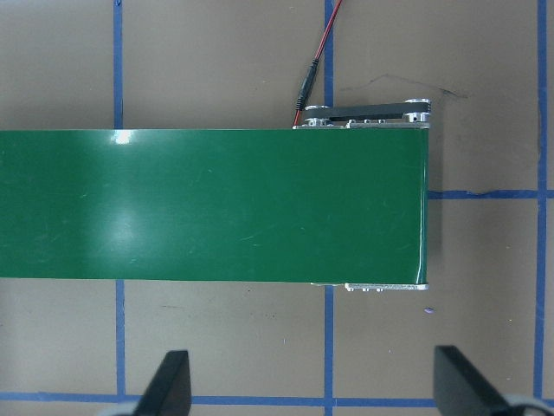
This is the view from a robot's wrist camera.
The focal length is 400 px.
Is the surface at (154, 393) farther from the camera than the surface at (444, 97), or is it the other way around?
surface at (444, 97)
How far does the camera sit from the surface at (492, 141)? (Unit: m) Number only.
0.449
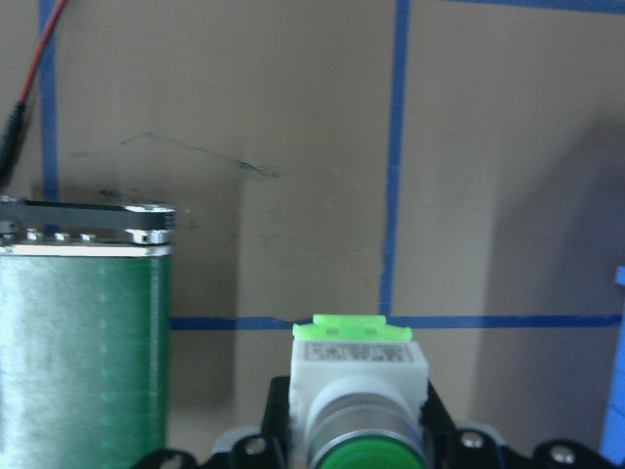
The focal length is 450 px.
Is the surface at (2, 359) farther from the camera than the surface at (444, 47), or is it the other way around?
surface at (444, 47)
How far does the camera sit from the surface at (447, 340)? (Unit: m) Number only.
0.350
